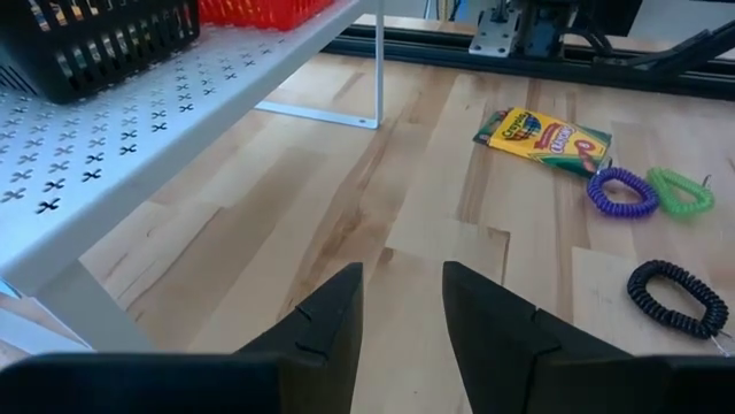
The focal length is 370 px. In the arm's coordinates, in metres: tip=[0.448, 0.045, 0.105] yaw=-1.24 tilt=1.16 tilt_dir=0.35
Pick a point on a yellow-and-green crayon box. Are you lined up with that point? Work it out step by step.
Yellow-and-green crayon box: pixel (565, 145)
Where the gripper would land, going straight down: below the image
Error right in the image ≈ 0.167 m
Error up in the image ≈ 0.225 m
Image right, in the arm's axes = (cos(yaw), sin(yaw)) = (cos(-1.24), sin(-1.24)) = (0.325, -0.946)
Image up, in the arm's axes = (-sin(yaw), cos(yaw)) = (0.946, 0.325)
Move = error right × image right + error up × image up = 0.167 × (0.325, -0.946) + 0.225 × (0.946, 0.325) = (0.267, -0.085) m
Target = tip + move = (0.448, 0.045) + (0.267, -0.085) = (0.715, -0.040) m
Length of the move = √(0.267² + (-0.085)²) = 0.280 m
Lined up (within 0.02 m)? 0.280 ≥ 0.02, so no
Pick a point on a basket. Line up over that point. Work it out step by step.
Basket: pixel (77, 44)
Where the gripper would land, going straight down: below the image
Error right in the image ≈ -0.129 m
Error up in the image ≈ 0.090 m
Image right, in the arm's axes = (cos(yaw), sin(yaw)) = (cos(-1.24), sin(-1.24)) = (0.325, -0.946)
Image up, in the arm's axes = (-sin(yaw), cos(yaw)) = (0.946, 0.325)
Move = error right × image right + error up × image up = -0.129 × (0.325, -0.946) + 0.090 × (0.946, 0.325) = (0.043, 0.151) m
Target = tip + move = (0.448, 0.045) + (0.043, 0.151) = (0.491, 0.196) m
Length of the move = √(0.043² + 0.151²) = 0.157 m
Lined up before the move (within 0.02 m)? 0.157 ≥ 0.02, so no
